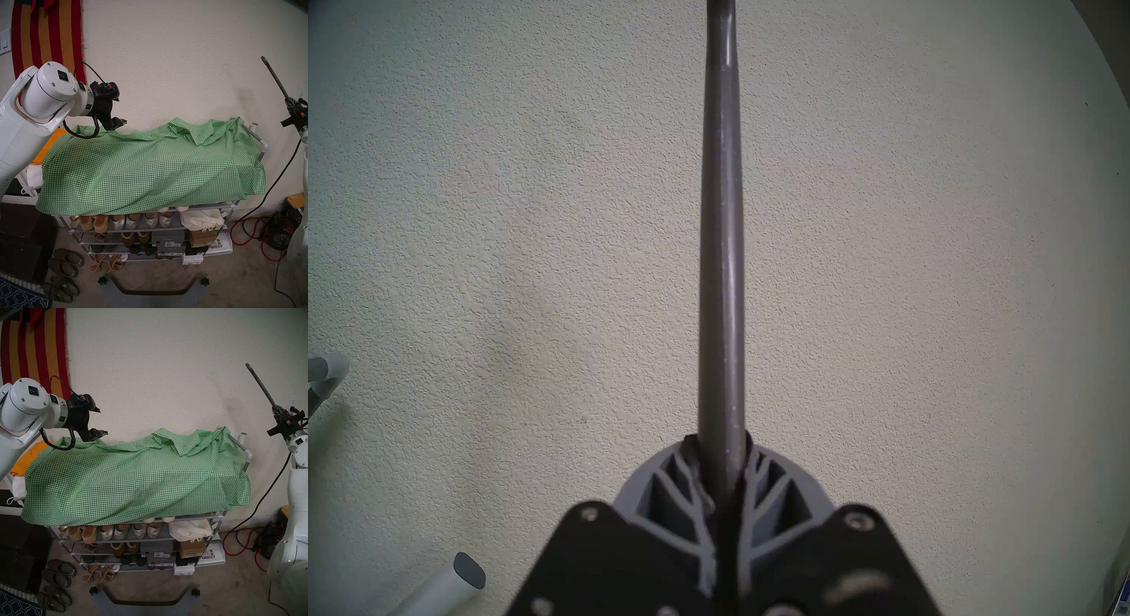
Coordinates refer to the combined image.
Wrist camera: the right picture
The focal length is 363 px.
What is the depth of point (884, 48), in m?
0.376
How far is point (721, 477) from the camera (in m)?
0.103
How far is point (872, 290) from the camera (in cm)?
36.8
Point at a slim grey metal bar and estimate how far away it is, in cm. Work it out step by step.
Position in the image: (719, 239)
Edges: (700, 241), (743, 241)
Apparent size = 743 - 700 = 43 px
Actual size ≈ 1.4 cm
Depth = focal length * actual size / apparent size = 363 * 1.4 / 43 = 11.8 cm
